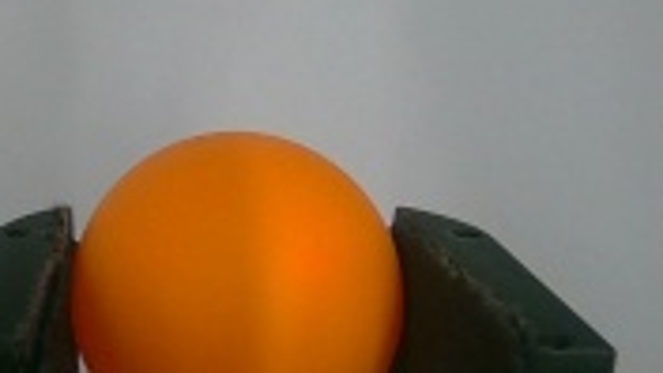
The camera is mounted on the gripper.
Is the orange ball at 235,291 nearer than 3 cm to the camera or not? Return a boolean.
false

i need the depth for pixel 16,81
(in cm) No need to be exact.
roughly 25 cm

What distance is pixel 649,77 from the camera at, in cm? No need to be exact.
roughly 25 cm

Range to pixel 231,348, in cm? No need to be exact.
roughly 7 cm

